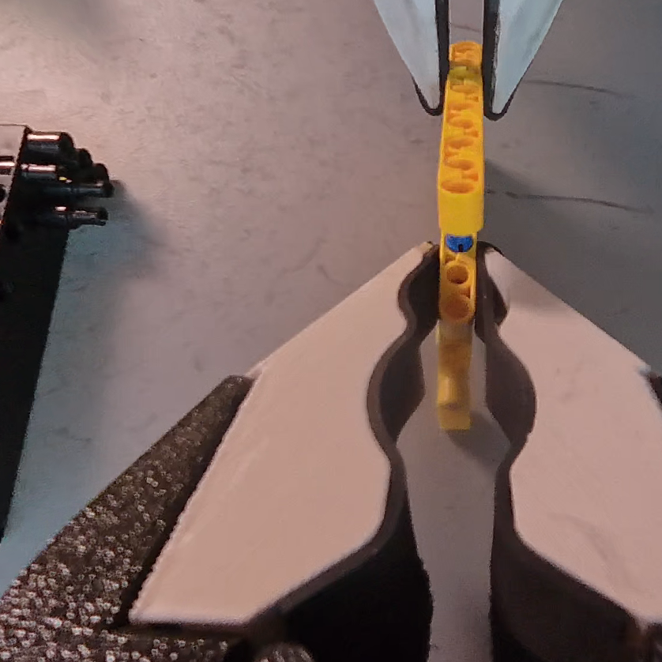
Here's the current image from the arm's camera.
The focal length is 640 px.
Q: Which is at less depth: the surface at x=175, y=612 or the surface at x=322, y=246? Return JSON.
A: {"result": "surface at x=175, y=612"}
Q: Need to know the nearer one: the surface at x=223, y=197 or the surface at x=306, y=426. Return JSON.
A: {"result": "surface at x=306, y=426"}
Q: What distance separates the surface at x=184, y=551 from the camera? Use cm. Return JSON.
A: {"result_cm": 7.6}
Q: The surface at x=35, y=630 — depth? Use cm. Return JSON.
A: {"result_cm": 7.1}
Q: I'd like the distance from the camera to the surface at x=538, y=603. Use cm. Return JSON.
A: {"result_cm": 6.9}
